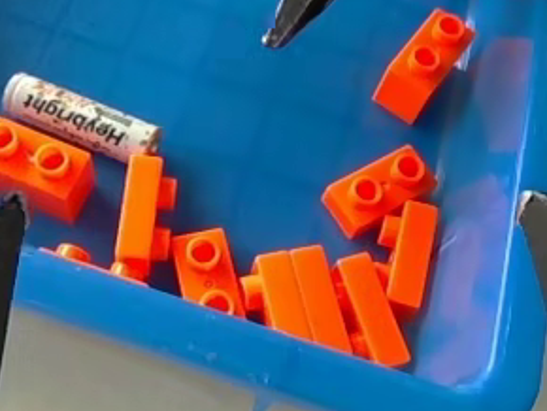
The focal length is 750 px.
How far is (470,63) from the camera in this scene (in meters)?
0.238

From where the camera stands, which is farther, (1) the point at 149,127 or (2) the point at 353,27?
(2) the point at 353,27

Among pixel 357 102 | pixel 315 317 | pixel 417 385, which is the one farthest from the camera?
pixel 357 102

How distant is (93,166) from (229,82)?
57 millimetres

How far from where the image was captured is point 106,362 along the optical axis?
0.643 ft

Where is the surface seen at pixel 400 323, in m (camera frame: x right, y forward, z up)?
(0.033, 0.198, -0.031)

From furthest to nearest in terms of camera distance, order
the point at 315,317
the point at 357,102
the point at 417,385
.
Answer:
the point at 357,102 > the point at 315,317 > the point at 417,385

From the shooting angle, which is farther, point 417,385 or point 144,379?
point 144,379

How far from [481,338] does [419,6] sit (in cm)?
13.9

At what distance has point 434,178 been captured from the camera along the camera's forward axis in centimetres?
21.7

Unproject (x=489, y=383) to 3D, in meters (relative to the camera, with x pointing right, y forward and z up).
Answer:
(0.041, 0.148, -0.034)

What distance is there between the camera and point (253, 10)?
0.815 ft

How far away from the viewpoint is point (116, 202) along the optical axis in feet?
0.687

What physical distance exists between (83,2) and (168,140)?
5.9 cm

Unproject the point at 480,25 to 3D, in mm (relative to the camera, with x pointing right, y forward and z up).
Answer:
(67, 245, 59)

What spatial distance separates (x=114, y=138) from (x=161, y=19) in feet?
0.181

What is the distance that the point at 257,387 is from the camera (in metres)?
0.147

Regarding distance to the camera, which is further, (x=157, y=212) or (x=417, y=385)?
(x=157, y=212)

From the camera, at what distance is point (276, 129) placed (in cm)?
23.0

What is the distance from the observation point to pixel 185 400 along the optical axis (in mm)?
196

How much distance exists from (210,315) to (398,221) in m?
0.080

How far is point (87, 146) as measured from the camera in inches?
8.27
